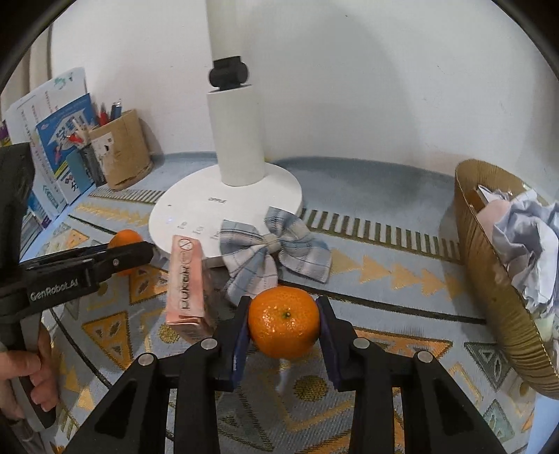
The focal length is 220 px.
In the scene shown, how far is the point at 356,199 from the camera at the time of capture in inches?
8.14

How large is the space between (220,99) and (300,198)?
128mm

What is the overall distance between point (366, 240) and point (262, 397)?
0.467 feet

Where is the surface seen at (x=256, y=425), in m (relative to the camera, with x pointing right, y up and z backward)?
(-0.014, -0.101, -0.087)

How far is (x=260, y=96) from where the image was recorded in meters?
0.223

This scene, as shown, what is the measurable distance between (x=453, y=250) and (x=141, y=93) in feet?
1.638

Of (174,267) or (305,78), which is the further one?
(305,78)

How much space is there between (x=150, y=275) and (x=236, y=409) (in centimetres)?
13.1

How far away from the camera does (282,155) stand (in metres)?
0.277

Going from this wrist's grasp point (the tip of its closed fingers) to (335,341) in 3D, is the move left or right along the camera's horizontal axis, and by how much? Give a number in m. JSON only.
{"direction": "right", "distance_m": 0.021}

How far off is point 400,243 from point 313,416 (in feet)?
0.492

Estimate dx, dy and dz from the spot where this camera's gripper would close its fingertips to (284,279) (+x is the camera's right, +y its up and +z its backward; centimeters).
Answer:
(0.1, 1.1, -2.6)

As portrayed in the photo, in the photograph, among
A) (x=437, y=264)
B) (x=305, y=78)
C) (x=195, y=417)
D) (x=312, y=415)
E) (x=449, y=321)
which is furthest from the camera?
(x=305, y=78)

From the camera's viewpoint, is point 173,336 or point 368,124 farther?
point 368,124

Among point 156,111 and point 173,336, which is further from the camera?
point 156,111

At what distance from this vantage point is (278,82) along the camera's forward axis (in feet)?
0.671

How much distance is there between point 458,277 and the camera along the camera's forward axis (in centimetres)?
13.5

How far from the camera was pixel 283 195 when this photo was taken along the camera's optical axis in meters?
0.209

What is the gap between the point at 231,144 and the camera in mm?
201

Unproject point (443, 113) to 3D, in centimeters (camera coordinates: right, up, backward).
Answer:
(18.9, 15.3, -16.1)

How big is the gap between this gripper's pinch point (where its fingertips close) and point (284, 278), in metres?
0.028

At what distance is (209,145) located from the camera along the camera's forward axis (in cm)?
31.1

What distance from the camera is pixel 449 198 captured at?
0.203 metres

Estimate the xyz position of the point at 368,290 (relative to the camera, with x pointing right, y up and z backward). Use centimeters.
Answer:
(6.2, -3.3, -14.2)

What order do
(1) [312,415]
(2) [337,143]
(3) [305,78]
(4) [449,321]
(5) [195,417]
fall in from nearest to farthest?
(5) [195,417] → (1) [312,415] → (4) [449,321] → (3) [305,78] → (2) [337,143]

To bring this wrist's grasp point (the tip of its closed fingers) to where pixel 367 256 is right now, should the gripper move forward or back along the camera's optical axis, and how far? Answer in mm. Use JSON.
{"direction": "forward", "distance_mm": 32}

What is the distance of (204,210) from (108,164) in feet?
0.822
